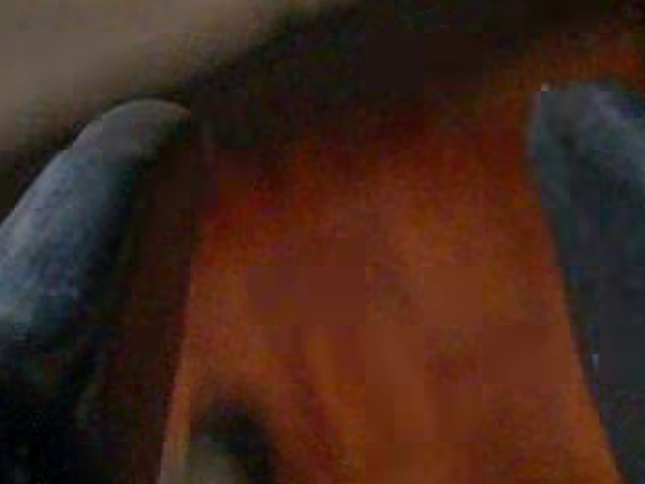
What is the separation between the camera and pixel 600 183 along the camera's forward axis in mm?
76

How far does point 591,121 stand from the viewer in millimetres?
81

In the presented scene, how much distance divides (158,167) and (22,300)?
0.070ft

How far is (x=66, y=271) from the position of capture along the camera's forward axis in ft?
0.20

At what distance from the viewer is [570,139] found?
0.08m

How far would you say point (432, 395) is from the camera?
2.229ft

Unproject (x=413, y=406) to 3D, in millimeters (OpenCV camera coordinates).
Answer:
(83, 151, 678)

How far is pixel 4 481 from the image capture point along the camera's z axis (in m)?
0.06

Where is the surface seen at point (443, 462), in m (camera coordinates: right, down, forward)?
(0.109, 0.202, 0.670)

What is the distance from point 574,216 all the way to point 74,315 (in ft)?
0.18

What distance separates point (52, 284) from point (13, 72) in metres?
0.32

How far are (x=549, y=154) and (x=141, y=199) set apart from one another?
5.1 cm

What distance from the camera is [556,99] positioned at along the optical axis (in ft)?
0.30

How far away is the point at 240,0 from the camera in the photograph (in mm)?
359

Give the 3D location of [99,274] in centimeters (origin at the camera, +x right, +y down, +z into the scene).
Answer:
(-1.9, 0.3, 6.2)

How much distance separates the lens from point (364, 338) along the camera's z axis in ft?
2.26
